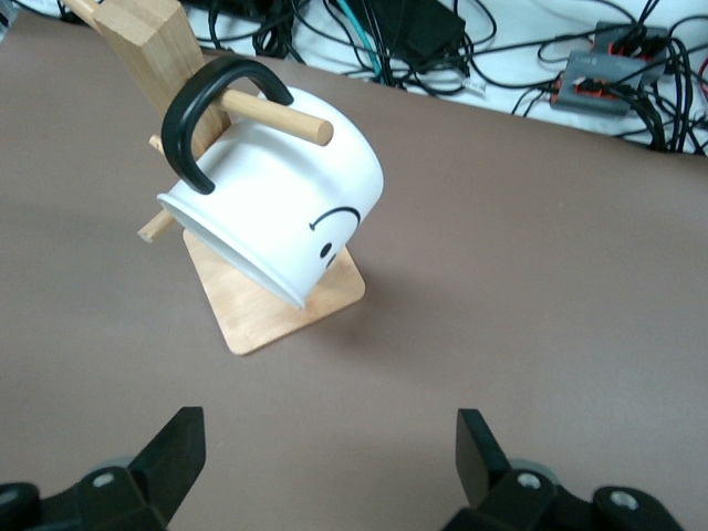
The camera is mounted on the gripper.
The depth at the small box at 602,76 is 52.4 cm.
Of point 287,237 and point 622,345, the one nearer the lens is point 287,237.
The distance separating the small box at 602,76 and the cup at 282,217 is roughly 51.6 cm.
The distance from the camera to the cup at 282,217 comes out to 19.5 cm.
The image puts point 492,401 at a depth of 45.4 cm.
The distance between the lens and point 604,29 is 54.8 cm.
